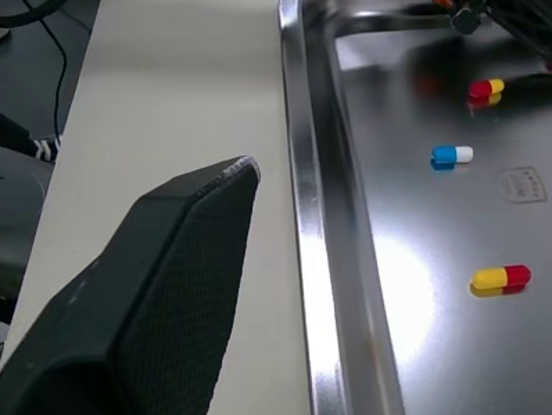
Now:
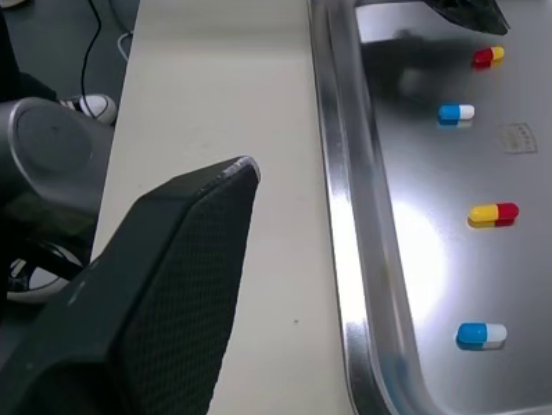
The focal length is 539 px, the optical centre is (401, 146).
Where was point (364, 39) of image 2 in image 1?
[345, 72]
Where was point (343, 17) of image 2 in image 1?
[322, 48]
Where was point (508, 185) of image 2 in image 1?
[515, 241]
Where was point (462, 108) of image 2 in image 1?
[459, 150]
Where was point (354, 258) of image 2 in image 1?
[331, 346]
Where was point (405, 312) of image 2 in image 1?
[397, 409]
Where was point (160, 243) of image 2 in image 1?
on the gripper
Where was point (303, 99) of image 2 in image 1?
[274, 142]
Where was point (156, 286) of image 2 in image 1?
on the gripper
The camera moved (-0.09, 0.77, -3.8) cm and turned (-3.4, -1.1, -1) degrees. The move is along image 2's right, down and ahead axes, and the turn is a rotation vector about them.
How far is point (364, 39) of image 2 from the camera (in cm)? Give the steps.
Same point in image 1: (345, 72)
Lens distortion: small
Corrected for the turn = (345, 72) rotated by (3.4, 1.1, 1) degrees = (357, 38)
Disparity in x = 357 - 364 = -7 px, too small to triangulate
Depth ≈ 31.0 cm
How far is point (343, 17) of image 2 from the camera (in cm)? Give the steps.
Same point in image 1: (322, 48)
Lens distortion: small
Corrected for the turn = (322, 48) rotated by (3.4, 1.1, 1) degrees = (334, 14)
Disparity in x = 334 - 343 = -9 px, too small to triangulate
Depth ≈ 31.4 cm
